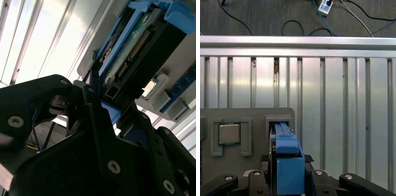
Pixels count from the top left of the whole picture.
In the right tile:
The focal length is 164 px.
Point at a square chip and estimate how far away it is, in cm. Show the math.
Position in the image: (229, 133)
Opposite edges: (218, 133), (239, 133)
Span in pixels = 239 − 218 = 21 px
Physical span ≈ 3.2 cm
Distance = focal length × physical span / span in pixels = 164 × 3.2 / 21 = 25.0 cm
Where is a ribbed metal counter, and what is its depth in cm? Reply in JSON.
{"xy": [341, 102], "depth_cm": 28.3}
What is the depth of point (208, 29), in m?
1.139
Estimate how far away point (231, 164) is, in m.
0.267
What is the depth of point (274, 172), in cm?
13.0
